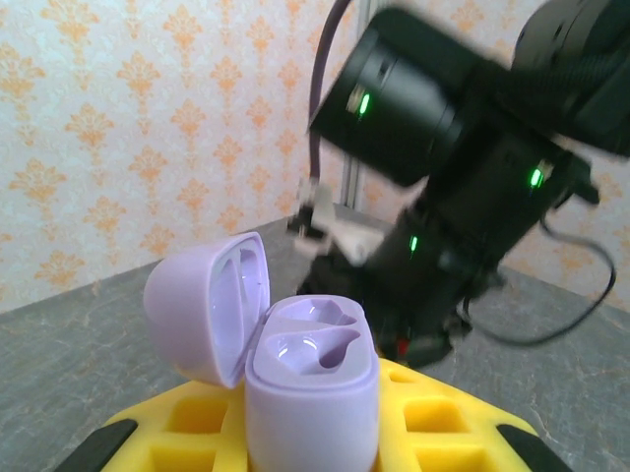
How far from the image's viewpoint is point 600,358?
19.30 inches

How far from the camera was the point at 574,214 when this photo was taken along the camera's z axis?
657 mm

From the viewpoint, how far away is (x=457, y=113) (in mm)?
163

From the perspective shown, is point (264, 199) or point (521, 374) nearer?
point (521, 374)

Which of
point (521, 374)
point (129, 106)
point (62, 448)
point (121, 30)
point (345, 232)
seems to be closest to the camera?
point (345, 232)

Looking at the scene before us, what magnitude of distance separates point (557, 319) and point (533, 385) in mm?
168

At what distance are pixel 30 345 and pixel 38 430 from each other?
0.427 ft

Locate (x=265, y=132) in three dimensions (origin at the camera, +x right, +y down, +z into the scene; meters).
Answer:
(-0.083, -0.193, 0.714)

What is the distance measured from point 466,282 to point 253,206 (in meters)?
0.60

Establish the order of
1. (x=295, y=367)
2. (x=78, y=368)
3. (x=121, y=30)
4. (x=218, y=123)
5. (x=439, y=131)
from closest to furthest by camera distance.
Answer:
(x=295, y=367) < (x=439, y=131) < (x=78, y=368) < (x=121, y=30) < (x=218, y=123)

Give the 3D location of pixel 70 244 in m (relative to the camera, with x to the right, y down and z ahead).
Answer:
(-0.329, 0.010, 0.527)

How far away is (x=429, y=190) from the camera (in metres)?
0.20

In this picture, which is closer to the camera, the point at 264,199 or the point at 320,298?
the point at 320,298

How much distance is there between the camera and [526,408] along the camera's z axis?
410 mm

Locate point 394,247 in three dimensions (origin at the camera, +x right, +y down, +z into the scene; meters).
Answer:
(0.046, 0.006, 0.211)

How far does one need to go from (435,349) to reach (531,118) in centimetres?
13.3

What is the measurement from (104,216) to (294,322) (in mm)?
559

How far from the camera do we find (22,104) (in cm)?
43.7

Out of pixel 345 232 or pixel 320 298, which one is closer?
pixel 320 298

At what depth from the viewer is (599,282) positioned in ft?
2.16

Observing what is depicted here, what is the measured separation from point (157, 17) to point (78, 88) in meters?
0.14

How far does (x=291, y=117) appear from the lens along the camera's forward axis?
29.67 inches

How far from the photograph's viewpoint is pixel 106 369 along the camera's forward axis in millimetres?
419
